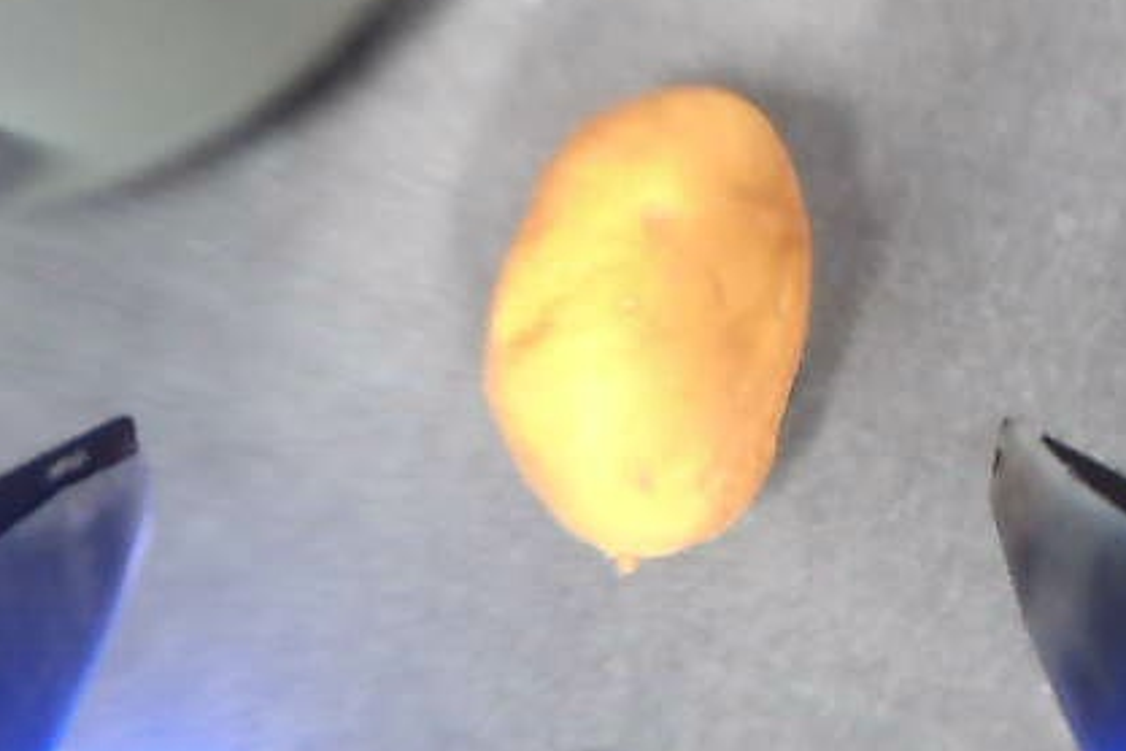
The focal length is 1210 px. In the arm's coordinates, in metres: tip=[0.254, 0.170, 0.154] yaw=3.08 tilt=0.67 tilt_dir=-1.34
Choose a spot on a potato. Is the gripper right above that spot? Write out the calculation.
Potato: pixel (652, 312)
Spot straight below the gripper: (685, 489)
Offset right in the picture ≈ -0.005 m
Offset up in the picture ≈ 0.032 m
Picture right, in the arm's axes = (cos(yaw), sin(yaw)) = (cos(3.08), sin(3.08)) = (-0.998, 0.062)
Picture up, in the arm's axes = (-sin(yaw), cos(yaw)) = (-0.062, -0.998)
Move = offset right * picture right + offset up * picture up = -0.005 * (-0.998, 0.062) + 0.032 * (-0.062, -0.998) = (0.003, -0.032) m
Target = tip + move = (0.254, 0.170) + (0.003, -0.032) = (0.257, 0.138) m
Distance to move = sqrt(0.003^2 + (-0.032)^2) = 0.032 m
Lined up (within 0.02 m)? 0.032 >= 0.02, so no
